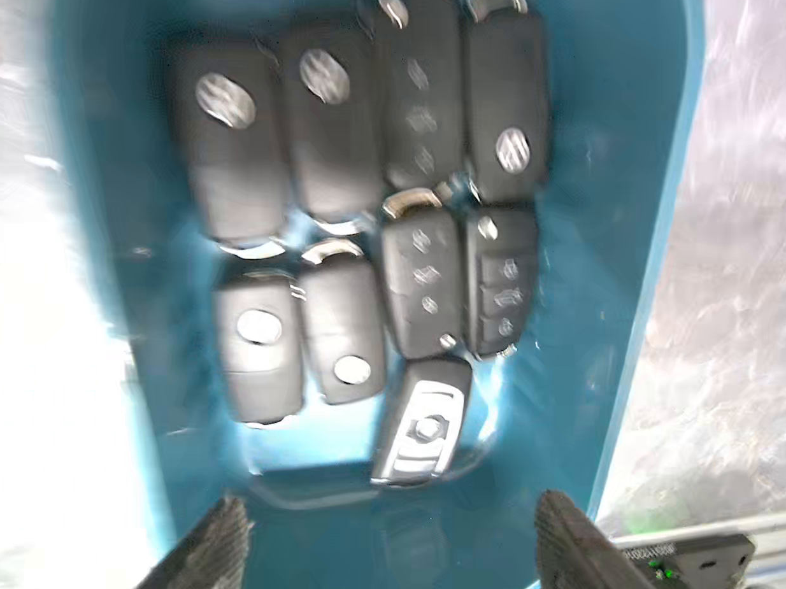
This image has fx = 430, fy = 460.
Q: width of the car key located at column 422, row 421?
A: ~1.5 inches
Q: Let me check the distance from the black flip key fob located at column 418, row 45 to the car key located at column 422, row 421.
A: ~5.8 inches
Q: the car key located at column 422, row 421 or the black flip key fob located at column 418, row 45 nearer to camera
A: The black flip key fob
